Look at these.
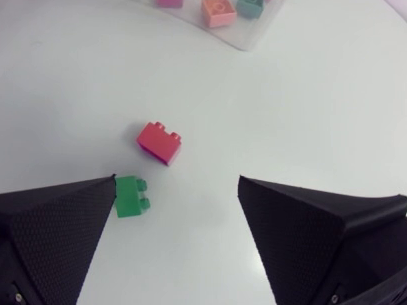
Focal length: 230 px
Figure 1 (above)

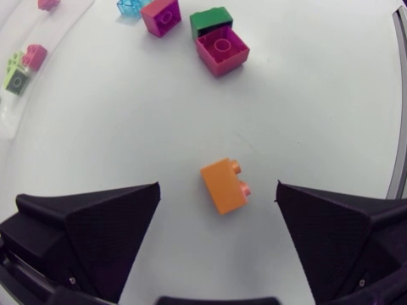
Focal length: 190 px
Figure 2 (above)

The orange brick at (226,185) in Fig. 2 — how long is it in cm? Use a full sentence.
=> In real life, the orange brick at (226,185) in Fig. 2 is about 3.2 centimeters long.
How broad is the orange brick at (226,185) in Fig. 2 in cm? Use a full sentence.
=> In reality, the orange brick at (226,185) in Fig. 2 is 2.0 centimeters wide.
